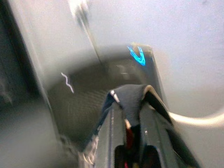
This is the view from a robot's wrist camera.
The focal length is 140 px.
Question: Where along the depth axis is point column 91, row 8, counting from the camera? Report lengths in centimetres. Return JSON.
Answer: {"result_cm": 59.0}

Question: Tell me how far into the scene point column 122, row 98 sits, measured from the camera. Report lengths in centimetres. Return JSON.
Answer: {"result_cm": 9.1}

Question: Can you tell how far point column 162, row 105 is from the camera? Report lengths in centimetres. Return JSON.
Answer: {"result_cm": 10.1}

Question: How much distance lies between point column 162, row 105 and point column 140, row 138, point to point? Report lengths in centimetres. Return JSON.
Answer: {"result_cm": 3.7}

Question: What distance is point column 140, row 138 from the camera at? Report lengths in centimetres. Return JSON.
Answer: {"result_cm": 7.4}

